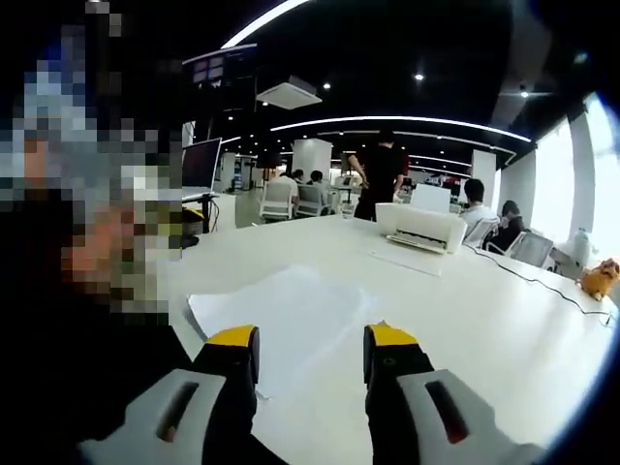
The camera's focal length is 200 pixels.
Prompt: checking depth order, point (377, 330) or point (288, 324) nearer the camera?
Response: Point (377, 330) is closest.

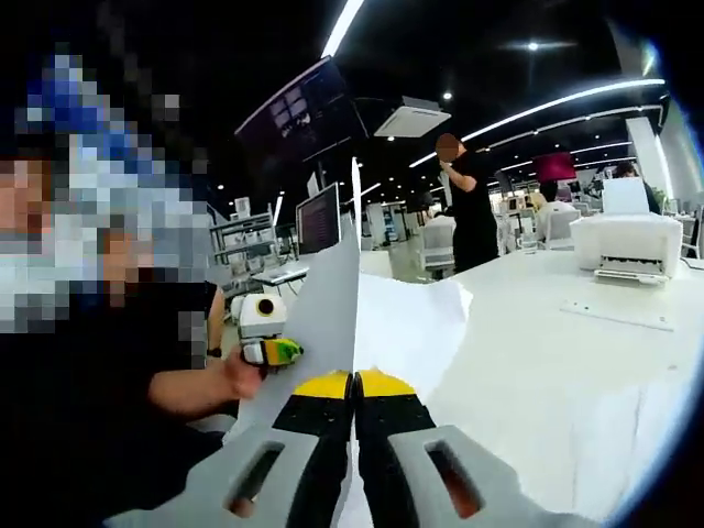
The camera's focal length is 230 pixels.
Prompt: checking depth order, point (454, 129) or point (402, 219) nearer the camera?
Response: Point (454, 129) is closest.

